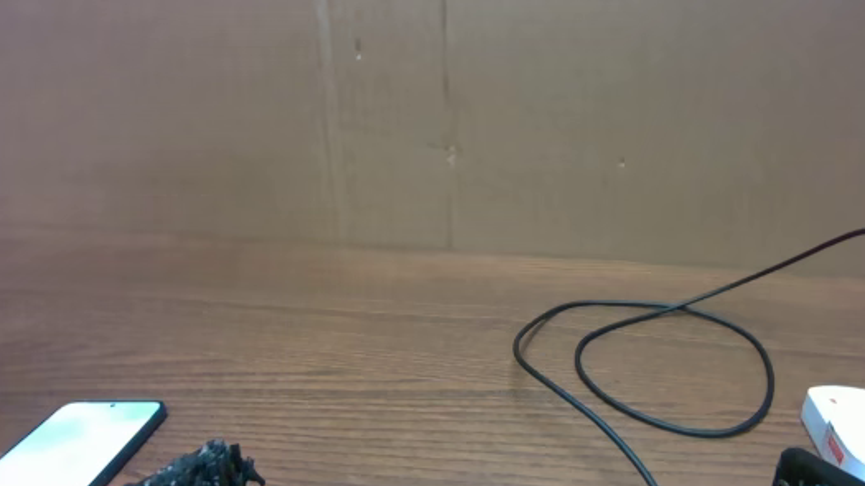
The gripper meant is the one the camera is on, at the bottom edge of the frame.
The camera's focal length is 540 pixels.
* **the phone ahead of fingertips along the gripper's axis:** 17 centimetres
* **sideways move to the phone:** Left by 28 centimetres
